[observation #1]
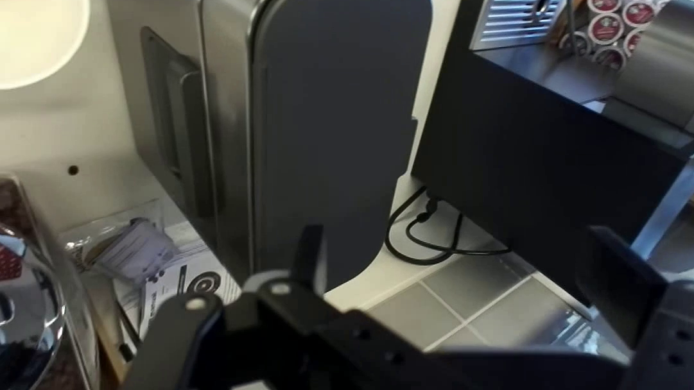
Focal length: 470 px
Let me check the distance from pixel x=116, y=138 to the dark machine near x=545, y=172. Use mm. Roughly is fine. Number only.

490

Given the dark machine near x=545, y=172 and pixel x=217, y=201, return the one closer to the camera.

pixel x=217, y=201

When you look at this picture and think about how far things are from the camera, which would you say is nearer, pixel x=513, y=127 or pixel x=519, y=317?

pixel x=513, y=127

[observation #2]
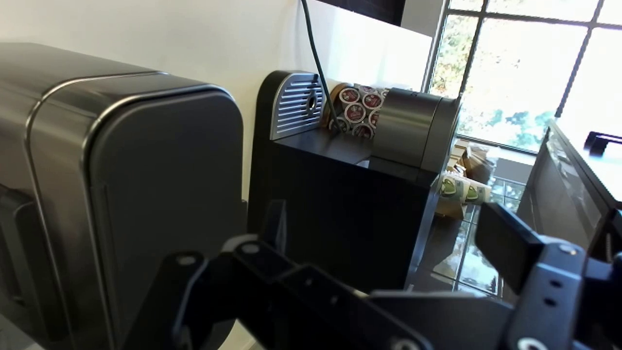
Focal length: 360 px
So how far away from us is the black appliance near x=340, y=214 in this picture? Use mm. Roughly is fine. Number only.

630

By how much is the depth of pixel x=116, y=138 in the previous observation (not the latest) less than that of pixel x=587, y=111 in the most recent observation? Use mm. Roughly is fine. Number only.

3047

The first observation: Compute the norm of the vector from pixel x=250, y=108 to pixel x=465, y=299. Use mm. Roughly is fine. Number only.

666

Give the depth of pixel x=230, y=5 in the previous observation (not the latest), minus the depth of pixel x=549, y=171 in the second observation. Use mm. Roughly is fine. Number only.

-1130

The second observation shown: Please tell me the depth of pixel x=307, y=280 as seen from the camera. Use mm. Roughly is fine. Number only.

92

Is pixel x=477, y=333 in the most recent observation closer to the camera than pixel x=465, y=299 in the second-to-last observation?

Yes.

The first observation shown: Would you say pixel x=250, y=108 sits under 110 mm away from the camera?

No.

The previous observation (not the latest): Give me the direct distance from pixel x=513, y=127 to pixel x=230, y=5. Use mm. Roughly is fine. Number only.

479

